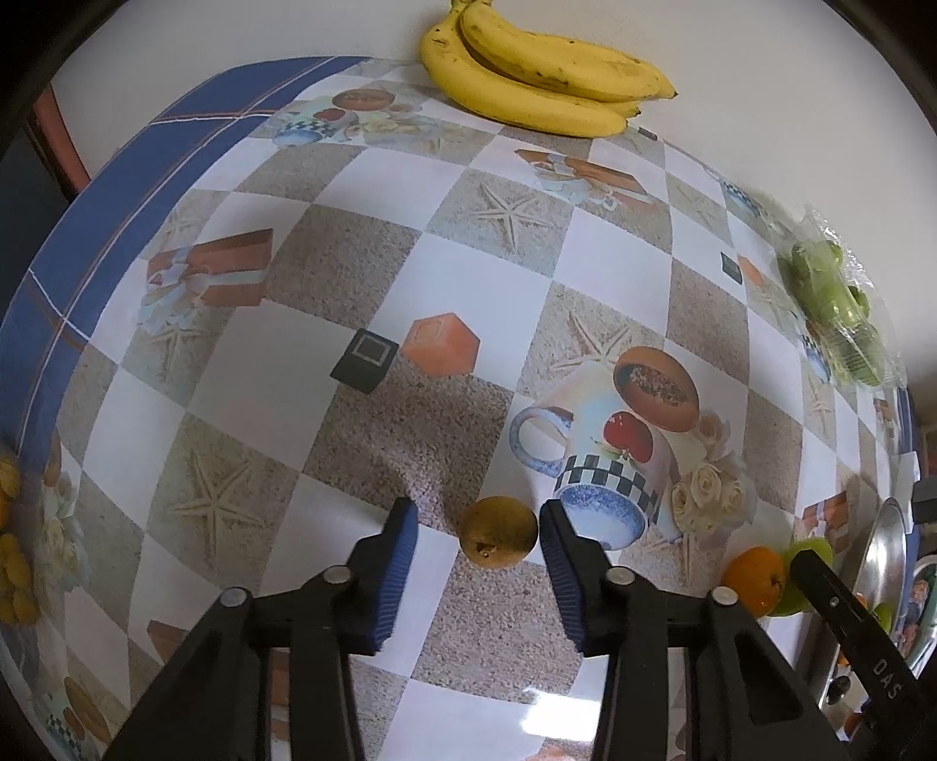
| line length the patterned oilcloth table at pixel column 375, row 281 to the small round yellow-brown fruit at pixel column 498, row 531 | 0.117 meters. |
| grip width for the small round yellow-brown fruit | 0.026 meters. |
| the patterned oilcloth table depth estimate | 0.150 meters. |
